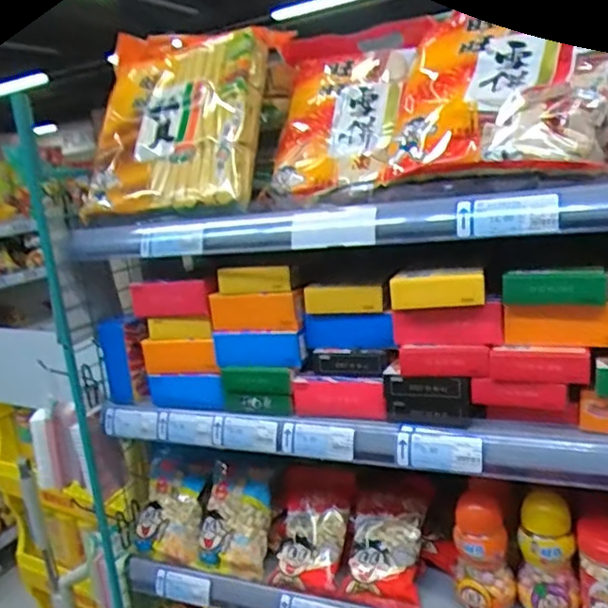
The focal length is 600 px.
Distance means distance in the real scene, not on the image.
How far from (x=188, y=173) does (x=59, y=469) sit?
52.1cm

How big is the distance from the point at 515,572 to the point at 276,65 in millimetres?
716

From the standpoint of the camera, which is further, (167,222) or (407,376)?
(167,222)

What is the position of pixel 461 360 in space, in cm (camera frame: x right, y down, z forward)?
(16.7, 6.0, 63.2)

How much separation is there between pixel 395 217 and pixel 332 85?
10.50 inches

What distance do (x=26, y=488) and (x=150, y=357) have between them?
0.61m

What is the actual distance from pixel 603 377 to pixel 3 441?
147.8 centimetres

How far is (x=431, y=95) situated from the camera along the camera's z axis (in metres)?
0.66

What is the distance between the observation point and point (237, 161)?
726 millimetres

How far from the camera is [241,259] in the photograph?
0.74m

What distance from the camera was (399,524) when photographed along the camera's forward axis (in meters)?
0.82

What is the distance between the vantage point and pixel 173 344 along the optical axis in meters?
0.83

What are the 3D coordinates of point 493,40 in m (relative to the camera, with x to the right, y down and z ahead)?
(0.212, -0.295, 0.669)

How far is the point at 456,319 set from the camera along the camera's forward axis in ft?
2.09

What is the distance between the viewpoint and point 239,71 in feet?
2.45

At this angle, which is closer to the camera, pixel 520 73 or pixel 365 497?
pixel 520 73

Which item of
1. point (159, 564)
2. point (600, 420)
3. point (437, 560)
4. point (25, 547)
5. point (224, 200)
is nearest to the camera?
point (600, 420)

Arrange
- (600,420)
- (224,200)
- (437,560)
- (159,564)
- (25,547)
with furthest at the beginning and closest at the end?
(25,547) → (159,564) → (437,560) → (224,200) → (600,420)

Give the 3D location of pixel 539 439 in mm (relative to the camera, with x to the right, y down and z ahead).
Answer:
(244, 140, 619)

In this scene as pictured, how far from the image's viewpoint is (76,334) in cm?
86.8

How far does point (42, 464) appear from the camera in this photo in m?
0.97

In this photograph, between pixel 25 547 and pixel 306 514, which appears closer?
pixel 306 514

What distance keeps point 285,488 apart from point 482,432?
35.6 centimetres
